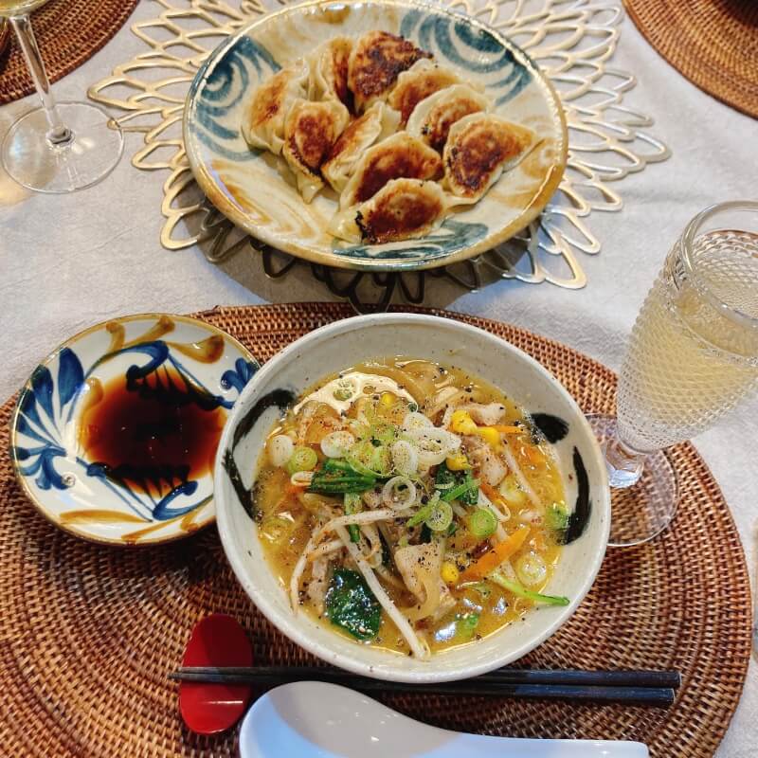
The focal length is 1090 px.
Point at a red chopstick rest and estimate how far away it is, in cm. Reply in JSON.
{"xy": [215, 696], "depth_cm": 46.1}
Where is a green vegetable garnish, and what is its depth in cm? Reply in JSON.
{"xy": [525, 591], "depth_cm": 45.2}
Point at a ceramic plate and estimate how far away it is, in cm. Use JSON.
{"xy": [96, 395], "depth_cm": 54.4}
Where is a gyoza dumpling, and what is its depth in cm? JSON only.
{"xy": [393, 213], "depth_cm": 59.6}
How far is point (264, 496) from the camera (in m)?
0.47
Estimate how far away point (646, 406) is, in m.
0.50
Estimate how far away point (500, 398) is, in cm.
50.2
